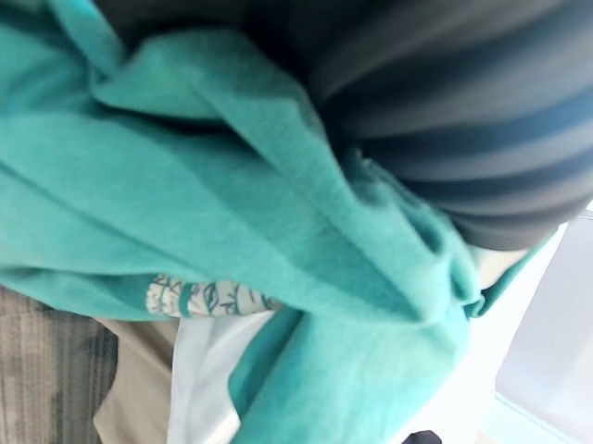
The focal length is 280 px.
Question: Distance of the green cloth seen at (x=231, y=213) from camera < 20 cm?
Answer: yes

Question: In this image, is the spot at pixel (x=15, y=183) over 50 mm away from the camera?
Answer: yes

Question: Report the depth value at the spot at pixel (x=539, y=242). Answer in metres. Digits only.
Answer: 0.090

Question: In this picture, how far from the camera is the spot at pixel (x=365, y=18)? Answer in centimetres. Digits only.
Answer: 4.9

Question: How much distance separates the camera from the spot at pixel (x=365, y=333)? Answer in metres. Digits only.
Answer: 0.087

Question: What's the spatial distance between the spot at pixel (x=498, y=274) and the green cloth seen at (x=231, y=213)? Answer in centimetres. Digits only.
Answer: 9.9

